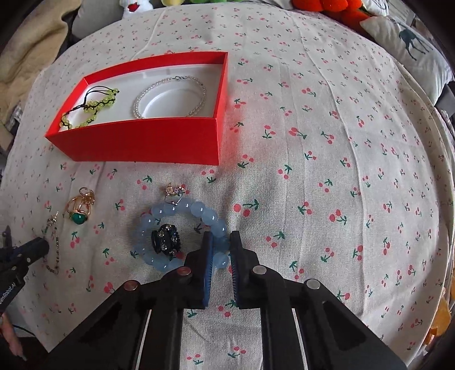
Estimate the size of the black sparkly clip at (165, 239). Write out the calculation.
Real size ≈ 2.5 cm
Endpoints: (160, 226), (172, 258)
Size in pixels = √((172 - 160)² + (258 - 226)²) = 34 px
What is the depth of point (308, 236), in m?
0.119
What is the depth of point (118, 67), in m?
0.127
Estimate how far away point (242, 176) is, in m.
0.135
